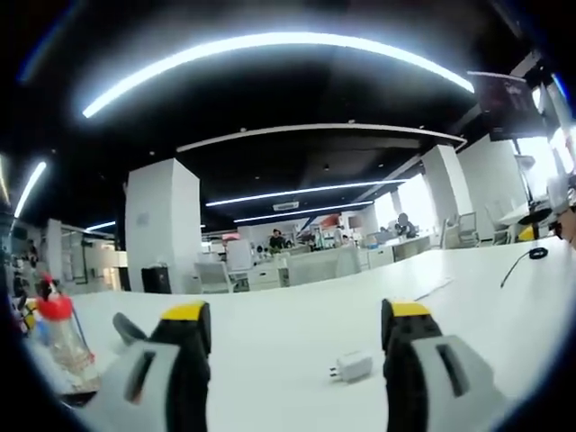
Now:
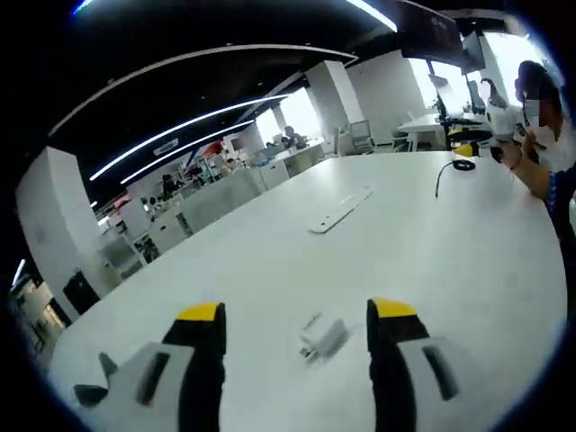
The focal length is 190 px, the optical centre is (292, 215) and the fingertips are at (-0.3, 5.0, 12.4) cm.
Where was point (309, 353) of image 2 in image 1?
[335, 374]
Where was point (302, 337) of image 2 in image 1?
[337, 360]
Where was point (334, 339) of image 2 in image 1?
[360, 373]
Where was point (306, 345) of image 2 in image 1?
[336, 366]
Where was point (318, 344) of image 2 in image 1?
[344, 368]
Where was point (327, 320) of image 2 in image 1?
[360, 356]
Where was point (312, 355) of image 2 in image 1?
[338, 378]
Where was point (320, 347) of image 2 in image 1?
[346, 373]
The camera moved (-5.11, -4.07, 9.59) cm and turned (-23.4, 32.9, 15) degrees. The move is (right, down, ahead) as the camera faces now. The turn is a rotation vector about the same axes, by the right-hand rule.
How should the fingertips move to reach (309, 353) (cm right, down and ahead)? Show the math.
Same point in image 1: (335, 374)
Lens distortion: too large to triangulate
Depth: about 18.4 cm
Right of the camera: about 2.0 cm
Down from the camera: about 16.6 cm
From the fingertips = (right, down, depth) - fingertips = (2.0, 16.6, 18.4) - (-0.3, 5.0, 12.4) = (2.3, 11.6, 6.0) cm
Between the fingers? no
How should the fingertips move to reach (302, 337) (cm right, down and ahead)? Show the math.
Same point in image 1: (337, 360)
Lens distortion: too large to triangulate
Depth: about 19.1 cm
Right of the camera: about 1.2 cm
Down from the camera: about 14.4 cm
From the fingertips = (right, down, depth) - fingertips = (1.2, 14.4, 19.1) - (-0.3, 5.0, 12.4) = (1.5, 9.4, 6.7) cm
Between the fingers? no
